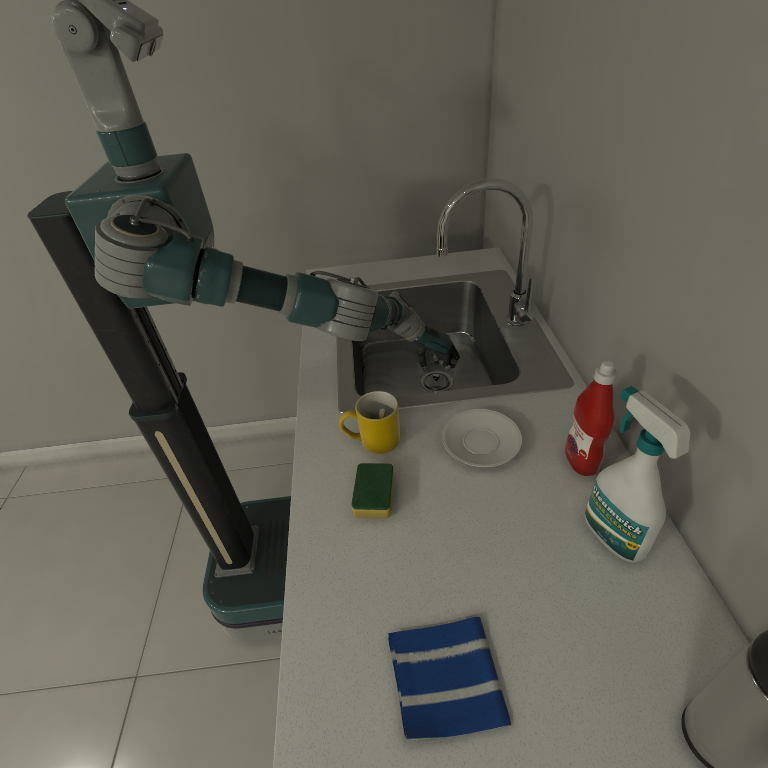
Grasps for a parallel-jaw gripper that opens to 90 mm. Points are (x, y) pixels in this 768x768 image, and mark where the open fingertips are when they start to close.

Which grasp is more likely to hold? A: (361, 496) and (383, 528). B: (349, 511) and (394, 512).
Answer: B

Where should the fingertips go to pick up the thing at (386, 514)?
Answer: [[350, 492], [398, 494]]

